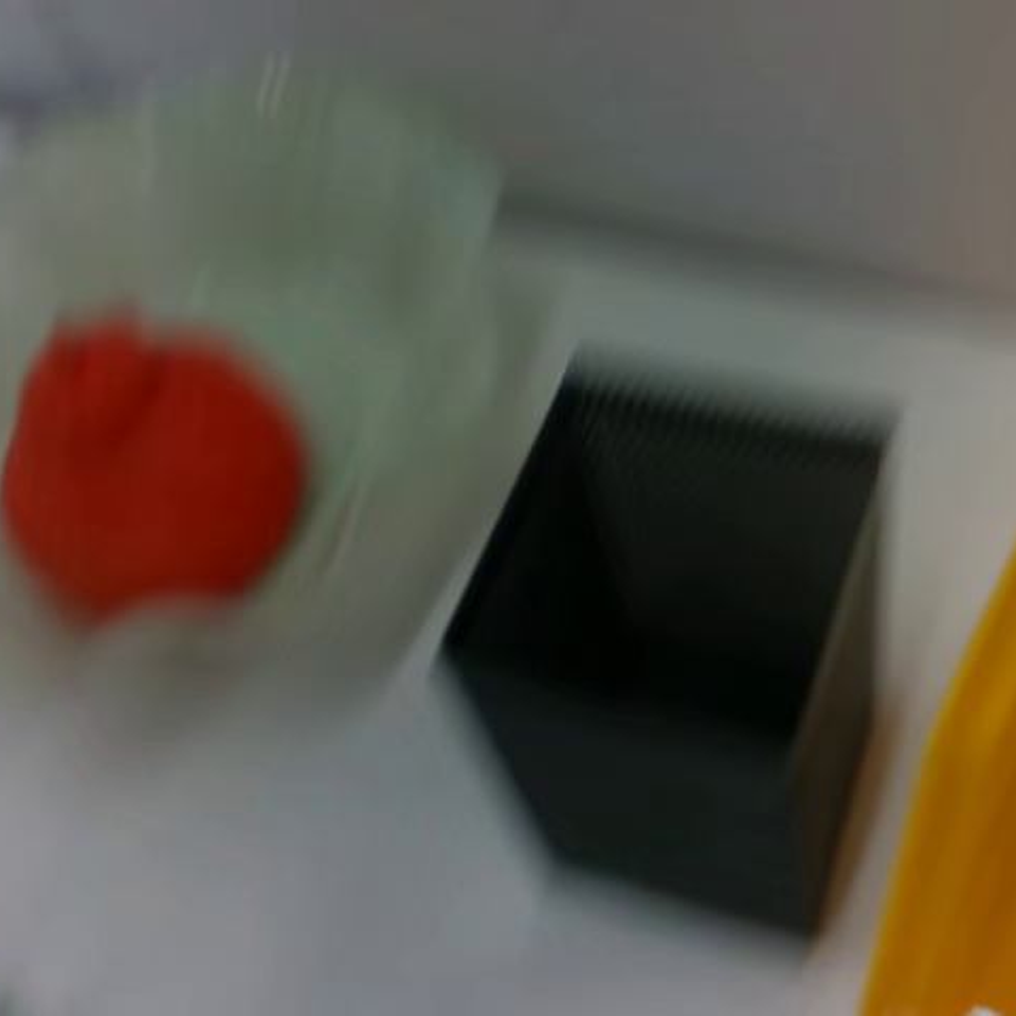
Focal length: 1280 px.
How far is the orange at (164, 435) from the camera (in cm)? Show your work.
Actual size ≈ 8.2 cm
Edges: (116, 618), (191, 336)
Size in pixels = √((191 − 116)² + (618 − 336)²) = 292 px
Distance from the camera = focal length × actual size ÷ size in pixels = 1280 × 8.2 ÷ 292 = 35.9 cm
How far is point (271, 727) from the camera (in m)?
0.363
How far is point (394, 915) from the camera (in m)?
0.329
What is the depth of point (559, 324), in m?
0.425
